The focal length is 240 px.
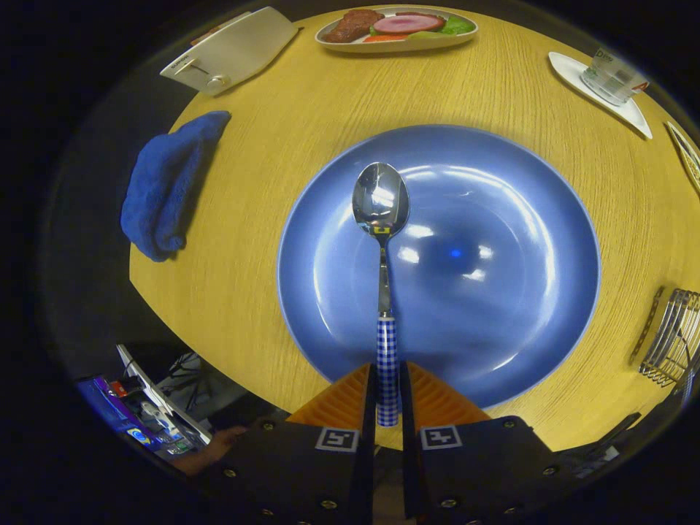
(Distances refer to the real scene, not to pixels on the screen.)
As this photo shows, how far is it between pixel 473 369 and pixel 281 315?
15.2cm

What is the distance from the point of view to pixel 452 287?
0.452 feet

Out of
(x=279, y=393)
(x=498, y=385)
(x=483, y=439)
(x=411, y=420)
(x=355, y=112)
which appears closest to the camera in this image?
(x=483, y=439)

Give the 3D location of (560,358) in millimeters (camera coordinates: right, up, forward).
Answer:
(126, -69, 92)

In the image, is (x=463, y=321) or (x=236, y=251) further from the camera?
(x=236, y=251)

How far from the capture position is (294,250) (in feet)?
0.50

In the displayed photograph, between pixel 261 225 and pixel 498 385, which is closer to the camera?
pixel 498 385

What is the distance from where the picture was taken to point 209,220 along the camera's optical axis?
0.734 ft

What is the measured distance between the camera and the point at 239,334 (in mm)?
207

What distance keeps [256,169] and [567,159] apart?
0.27 metres

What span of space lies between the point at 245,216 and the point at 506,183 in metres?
0.21

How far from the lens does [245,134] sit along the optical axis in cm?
21.2

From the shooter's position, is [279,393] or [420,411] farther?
[279,393]

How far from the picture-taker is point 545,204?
0.11m

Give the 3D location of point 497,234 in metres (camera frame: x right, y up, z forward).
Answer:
(0.090, 0.021, 0.127)

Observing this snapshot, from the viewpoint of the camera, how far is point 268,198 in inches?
7.54

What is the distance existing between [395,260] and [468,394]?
117mm

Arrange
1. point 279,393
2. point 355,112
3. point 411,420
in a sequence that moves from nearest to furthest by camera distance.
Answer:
point 411,420 < point 355,112 < point 279,393

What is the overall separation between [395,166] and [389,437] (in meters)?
0.25

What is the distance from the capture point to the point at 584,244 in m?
0.09

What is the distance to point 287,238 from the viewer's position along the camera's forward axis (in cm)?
14.7

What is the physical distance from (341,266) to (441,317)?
0.248 ft

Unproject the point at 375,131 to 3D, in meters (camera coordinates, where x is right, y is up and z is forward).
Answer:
(0.015, 0.116, 0.159)
